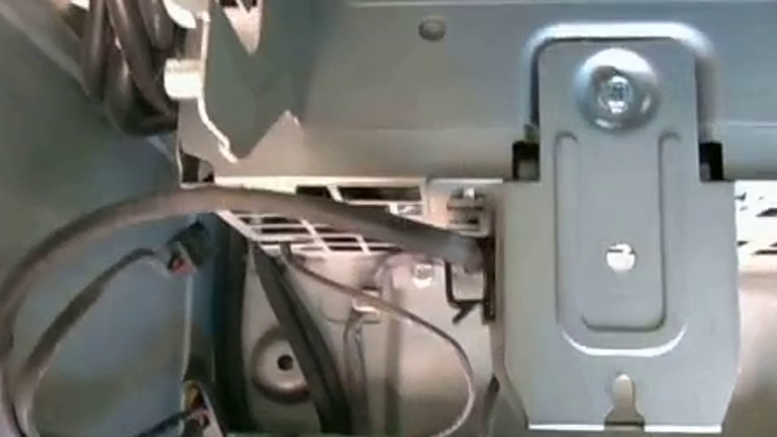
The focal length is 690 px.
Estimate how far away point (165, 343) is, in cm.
20.5
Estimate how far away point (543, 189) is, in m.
0.15
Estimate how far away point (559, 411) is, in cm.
14.2
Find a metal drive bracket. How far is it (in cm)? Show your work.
Position in the image: (618, 242)
Edge pixels: (618, 41), (618, 425)
Size in the image = 425 - 41 = 384 px
Physical size ≈ 8.3 cm
Depth = focal length · physical size / size in the image = 690 · 8.3 / 384 = 14.9 cm
